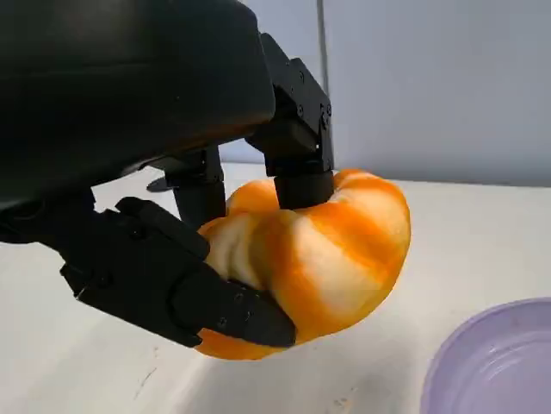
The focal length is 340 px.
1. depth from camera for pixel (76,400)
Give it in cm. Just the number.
22.2
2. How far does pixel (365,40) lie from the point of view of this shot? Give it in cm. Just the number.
37.3
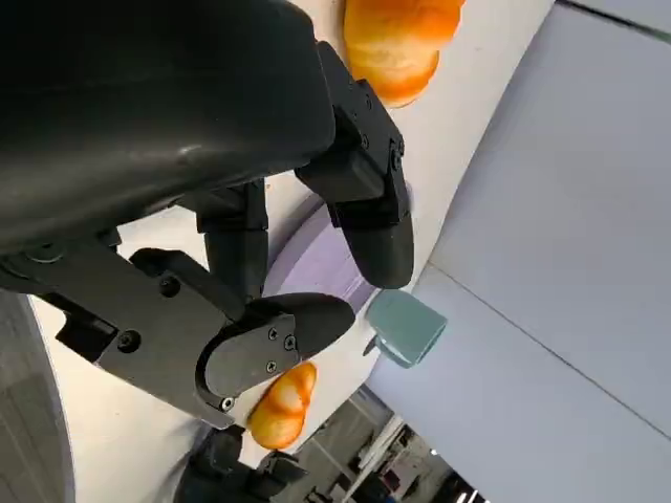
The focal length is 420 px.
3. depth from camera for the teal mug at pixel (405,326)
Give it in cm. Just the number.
55.8
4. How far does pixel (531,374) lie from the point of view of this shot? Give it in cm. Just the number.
62.1
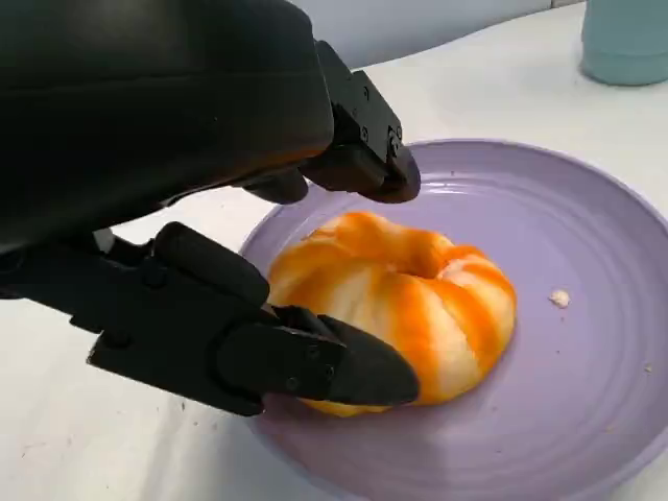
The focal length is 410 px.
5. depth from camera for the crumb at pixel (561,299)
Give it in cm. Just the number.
18.5
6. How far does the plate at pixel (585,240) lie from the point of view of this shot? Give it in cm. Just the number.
19.6
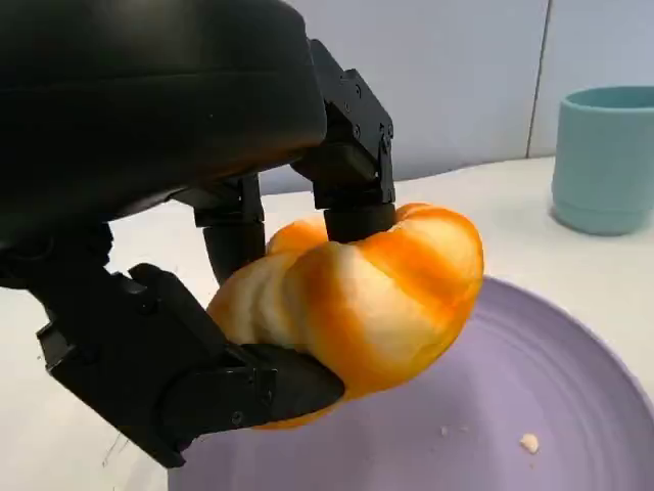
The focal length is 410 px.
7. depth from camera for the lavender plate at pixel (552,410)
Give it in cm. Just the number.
18.4
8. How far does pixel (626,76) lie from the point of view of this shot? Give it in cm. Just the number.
39.0
